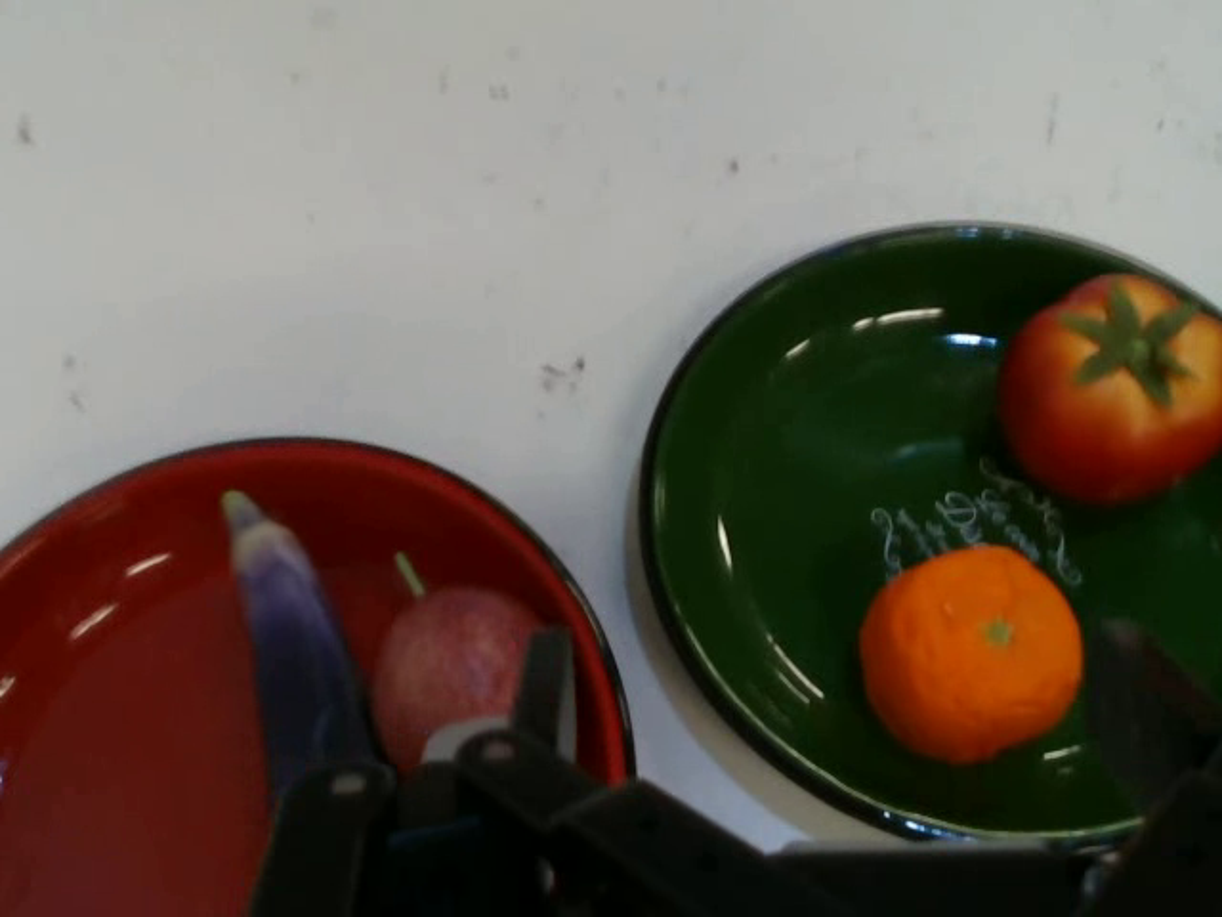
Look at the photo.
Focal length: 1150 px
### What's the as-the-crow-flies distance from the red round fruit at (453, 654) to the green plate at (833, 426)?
Approx. 16.8 centimetres.

